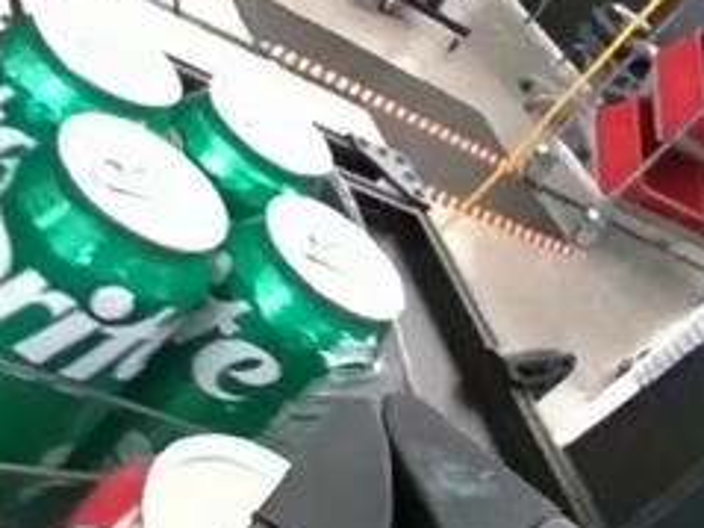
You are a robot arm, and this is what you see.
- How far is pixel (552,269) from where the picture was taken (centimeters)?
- Pixel (552,269) has a depth from the camera of 333.9 centimeters.
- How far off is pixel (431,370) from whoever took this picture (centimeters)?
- Judging by eye, pixel (431,370) is 59.3 centimeters from the camera.
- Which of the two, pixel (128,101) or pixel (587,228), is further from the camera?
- For pixel (128,101) versus pixel (587,228), the deeper object is pixel (587,228).
